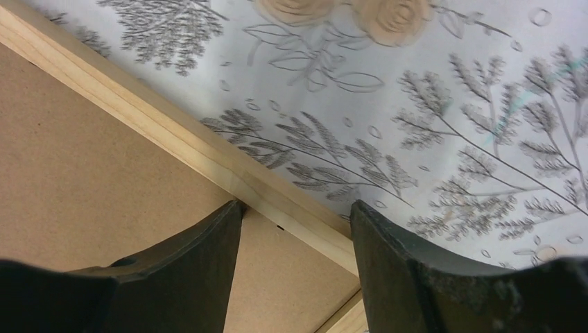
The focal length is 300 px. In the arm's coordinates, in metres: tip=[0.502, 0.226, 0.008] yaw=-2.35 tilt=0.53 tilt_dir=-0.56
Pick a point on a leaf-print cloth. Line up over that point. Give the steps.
Leaf-print cloth: pixel (403, 102)
Going straight down, the gripper lands at: (295, 206)
Error right in the image ≈ 0.047 m
Error up in the image ≈ 0.051 m
Image right, in the arm's axes = (cos(yaw), sin(yaw)) = (cos(-2.35), sin(-2.35)) = (-0.703, -0.711)
Image up, in the arm's axes = (-sin(yaw), cos(yaw)) = (0.711, -0.703)
Move = error right × image right + error up × image up = 0.047 × (-0.703, -0.711) + 0.051 × (0.711, -0.703) = (0.003, -0.069) m
Goal = tip + move = (0.502, 0.226) + (0.003, -0.069) = (0.505, 0.157) m
Length of the move = √(0.003² + (-0.069)²) = 0.069 m
Lined up to begin with (within 0.02 m)? 0.069 ≥ 0.02, so no
